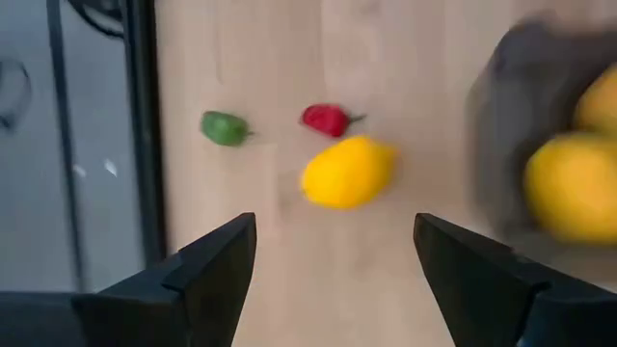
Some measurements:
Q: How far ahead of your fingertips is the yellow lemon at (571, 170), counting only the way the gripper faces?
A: 2.6 inches or so.
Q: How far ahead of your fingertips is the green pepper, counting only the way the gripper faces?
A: 6.1 inches or so.
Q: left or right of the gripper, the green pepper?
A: Going by the photo, left.
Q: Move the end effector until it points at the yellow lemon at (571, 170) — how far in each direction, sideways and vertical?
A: 5.3 inches to the right and 0.0 inches up in the gripper's own frame.
